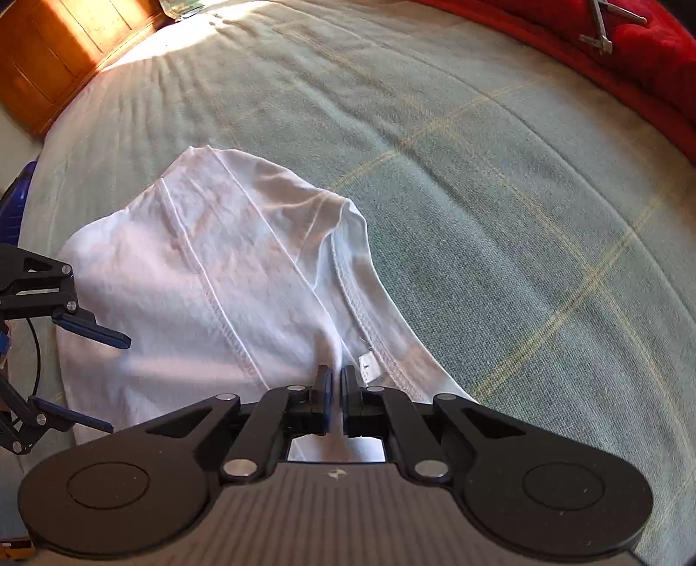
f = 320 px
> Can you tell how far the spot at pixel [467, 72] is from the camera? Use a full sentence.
In this image, the depth of the spot at pixel [467, 72] is roughly 235 mm.
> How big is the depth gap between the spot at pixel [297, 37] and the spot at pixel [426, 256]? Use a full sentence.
The distance from the camera to the spot at pixel [297, 37] exceeds that to the spot at pixel [426, 256] by 153 mm.
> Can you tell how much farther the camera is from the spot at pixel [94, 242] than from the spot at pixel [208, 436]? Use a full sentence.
Relative to the spot at pixel [208, 436], the spot at pixel [94, 242] is further back by 155 mm.
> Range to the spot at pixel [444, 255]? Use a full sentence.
The spot at pixel [444, 255] lies at roughly 180 mm from the camera.
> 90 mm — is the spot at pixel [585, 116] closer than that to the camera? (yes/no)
No.
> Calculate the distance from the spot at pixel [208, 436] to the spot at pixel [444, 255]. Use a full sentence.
The 3D distance between the spot at pixel [208, 436] and the spot at pixel [444, 255] comes to 158 mm.
